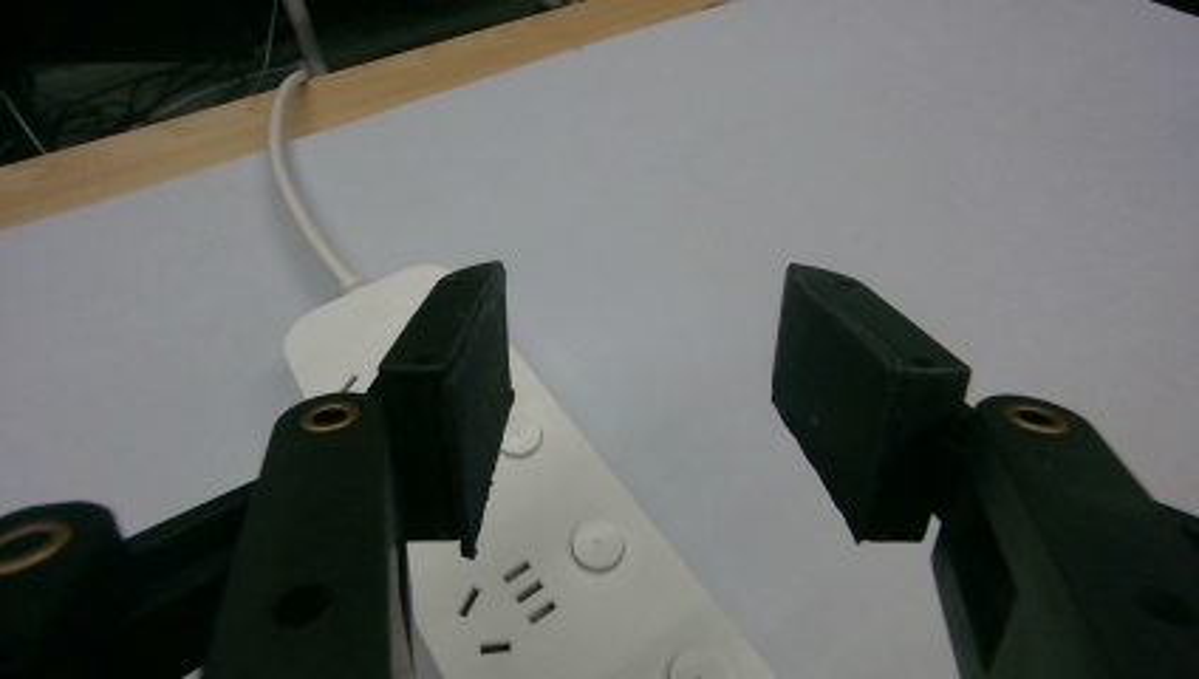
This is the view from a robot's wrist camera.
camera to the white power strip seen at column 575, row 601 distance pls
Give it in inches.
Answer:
Around 6.4 inches
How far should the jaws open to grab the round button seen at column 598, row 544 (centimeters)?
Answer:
Around 1.4 centimeters
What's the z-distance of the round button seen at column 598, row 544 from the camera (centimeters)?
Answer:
Around 16.9 centimeters
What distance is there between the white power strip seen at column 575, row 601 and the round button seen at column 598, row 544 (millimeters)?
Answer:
Around 16 millimeters
